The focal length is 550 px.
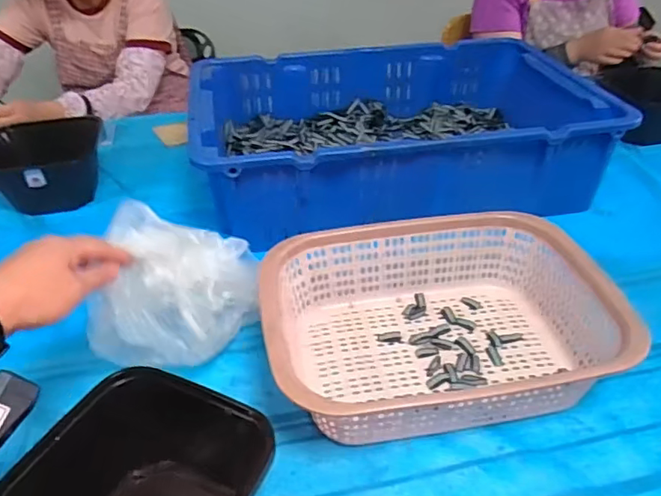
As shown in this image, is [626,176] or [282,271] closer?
[282,271]

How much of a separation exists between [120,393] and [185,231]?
0.184 metres

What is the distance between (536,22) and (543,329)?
1.033 meters

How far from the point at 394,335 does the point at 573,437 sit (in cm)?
22.5

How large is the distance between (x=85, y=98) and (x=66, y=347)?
2.482 ft

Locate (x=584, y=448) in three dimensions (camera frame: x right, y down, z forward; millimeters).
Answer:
(260, 205, 562)

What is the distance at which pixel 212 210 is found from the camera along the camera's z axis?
32.48 inches

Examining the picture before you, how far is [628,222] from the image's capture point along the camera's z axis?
85.6 centimetres

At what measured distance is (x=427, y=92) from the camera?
1.124 m

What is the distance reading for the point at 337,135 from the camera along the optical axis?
104.6cm

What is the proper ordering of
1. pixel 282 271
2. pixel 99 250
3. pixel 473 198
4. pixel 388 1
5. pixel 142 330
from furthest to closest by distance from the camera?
pixel 388 1, pixel 473 198, pixel 282 271, pixel 142 330, pixel 99 250

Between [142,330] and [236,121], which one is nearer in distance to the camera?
[142,330]

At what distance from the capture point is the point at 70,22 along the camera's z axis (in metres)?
1.350

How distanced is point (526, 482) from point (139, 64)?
1194 mm

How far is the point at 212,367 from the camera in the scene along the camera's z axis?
2.091 feet

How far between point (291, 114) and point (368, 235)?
51.2cm

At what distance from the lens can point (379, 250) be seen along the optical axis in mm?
707

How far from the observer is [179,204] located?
0.849 metres

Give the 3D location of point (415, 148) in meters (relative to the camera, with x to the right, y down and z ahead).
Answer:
(0.119, -0.138, 0.765)

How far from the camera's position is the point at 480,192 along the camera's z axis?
840 millimetres

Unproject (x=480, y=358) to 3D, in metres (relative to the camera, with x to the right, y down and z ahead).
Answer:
(0.177, 0.130, 0.647)

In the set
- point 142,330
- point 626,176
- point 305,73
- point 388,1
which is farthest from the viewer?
point 388,1

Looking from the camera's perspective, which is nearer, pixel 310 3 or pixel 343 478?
pixel 343 478
